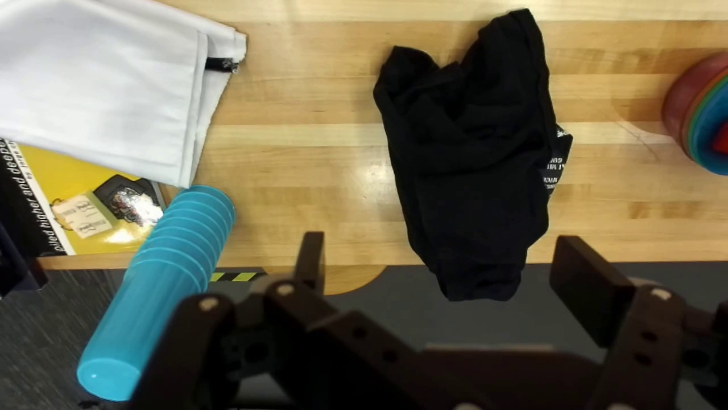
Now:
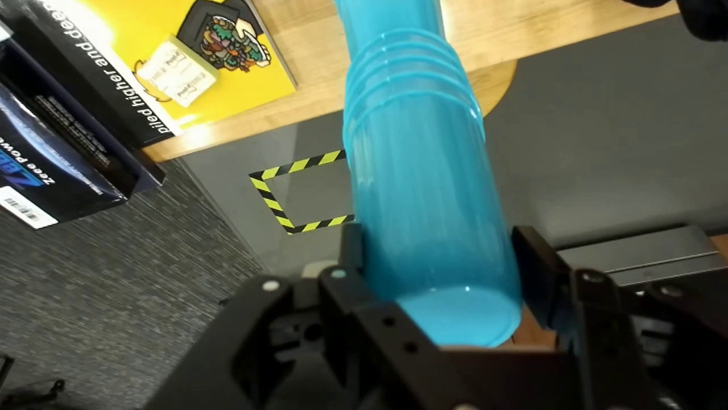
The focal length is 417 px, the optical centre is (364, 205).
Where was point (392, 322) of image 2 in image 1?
on the gripper
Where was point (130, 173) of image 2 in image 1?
[15, 273]
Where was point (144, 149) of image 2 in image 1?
[38, 258]
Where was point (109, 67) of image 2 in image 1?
[32, 197]
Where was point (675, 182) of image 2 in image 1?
hidden
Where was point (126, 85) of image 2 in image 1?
[41, 211]
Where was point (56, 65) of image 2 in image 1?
out of view
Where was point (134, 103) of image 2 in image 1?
[42, 225]
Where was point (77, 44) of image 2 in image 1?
[14, 177]
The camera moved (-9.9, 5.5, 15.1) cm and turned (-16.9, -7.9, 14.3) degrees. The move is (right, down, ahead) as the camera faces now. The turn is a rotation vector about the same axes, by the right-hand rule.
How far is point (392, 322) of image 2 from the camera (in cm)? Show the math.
Match in image 1: it moves with the camera, so can't triangulate
Depth ≈ 9.4 cm
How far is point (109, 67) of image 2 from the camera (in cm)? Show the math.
Match in image 1: (32, 197)
Lens distortion: small
With the camera's turn undone = (32, 197) rotated by (16.9, 7.9, -14.3) degrees = (104, 149)
Disparity in y = 149 − 67 = 82 px
Pixels from centre = 149 − 205 = -56 px
Depth = (focal length × move down − pixels from centre × move ahead) ÷ disparity = (417 × 5.5 − (-56) × 15.1) ÷ 82 = (2293.5 − (-845.6)) ÷ 82 = 3139.1 ÷ 82 = 38.3 cm
